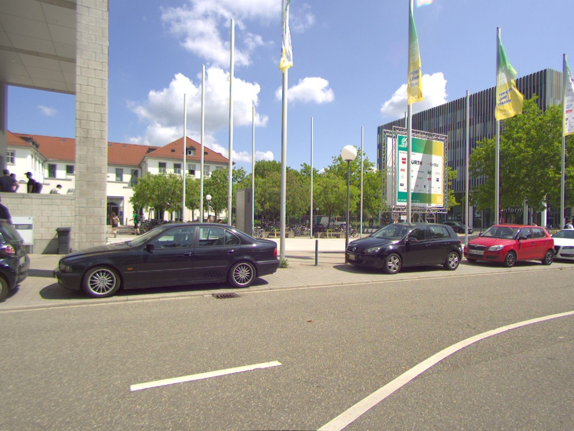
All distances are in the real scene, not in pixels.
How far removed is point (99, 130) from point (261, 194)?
1113 inches

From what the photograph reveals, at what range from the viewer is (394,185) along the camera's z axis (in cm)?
1563

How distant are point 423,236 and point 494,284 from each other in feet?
10.3

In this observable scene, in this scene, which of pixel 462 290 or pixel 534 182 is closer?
pixel 462 290

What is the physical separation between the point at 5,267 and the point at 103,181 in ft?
10.1

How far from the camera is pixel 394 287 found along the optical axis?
8193mm

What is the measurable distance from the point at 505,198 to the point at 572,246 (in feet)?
60.7

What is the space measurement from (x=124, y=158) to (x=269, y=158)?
2986 cm

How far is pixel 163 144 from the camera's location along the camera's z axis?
62.8 meters

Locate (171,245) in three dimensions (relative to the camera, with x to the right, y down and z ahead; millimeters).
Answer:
(-2516, 624, 7657)

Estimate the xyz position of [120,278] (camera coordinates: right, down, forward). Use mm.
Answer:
(-3318, 1205, 6993)

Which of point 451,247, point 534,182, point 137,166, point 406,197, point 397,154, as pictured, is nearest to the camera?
point 451,247

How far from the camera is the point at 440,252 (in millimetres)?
11551

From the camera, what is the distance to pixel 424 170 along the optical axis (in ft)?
54.0

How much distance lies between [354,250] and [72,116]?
8.21m

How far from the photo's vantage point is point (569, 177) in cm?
2716

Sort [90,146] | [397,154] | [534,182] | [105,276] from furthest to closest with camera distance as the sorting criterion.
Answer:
[534,182], [397,154], [90,146], [105,276]

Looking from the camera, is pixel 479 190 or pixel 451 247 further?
pixel 479 190

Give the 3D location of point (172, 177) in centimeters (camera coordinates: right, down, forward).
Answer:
(-909, -283, 2785)

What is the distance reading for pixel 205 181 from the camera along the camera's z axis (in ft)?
106

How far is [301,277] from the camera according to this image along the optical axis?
907 cm

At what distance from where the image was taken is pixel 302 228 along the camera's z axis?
3351cm

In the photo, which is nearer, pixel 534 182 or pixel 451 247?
pixel 451 247
